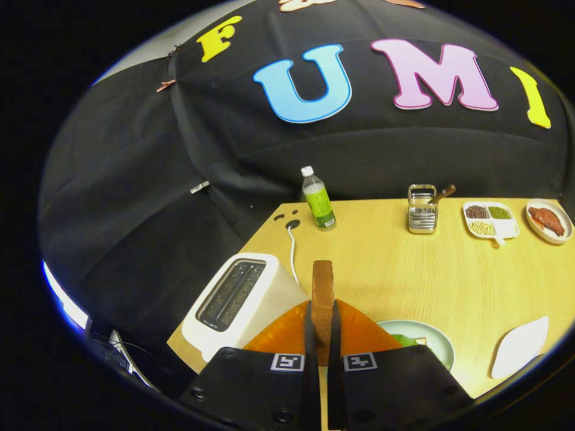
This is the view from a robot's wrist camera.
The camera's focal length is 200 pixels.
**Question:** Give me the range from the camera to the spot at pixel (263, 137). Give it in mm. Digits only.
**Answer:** 720

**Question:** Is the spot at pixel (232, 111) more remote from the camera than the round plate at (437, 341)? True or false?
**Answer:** true

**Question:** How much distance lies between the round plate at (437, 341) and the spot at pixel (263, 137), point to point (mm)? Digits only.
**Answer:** 861

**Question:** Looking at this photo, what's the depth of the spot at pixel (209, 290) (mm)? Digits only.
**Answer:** 269

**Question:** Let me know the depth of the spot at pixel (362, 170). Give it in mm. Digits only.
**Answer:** 630

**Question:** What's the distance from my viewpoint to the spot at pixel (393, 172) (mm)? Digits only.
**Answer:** 574

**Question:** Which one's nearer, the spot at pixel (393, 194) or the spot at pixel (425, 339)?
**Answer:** spot at pixel (425, 339)

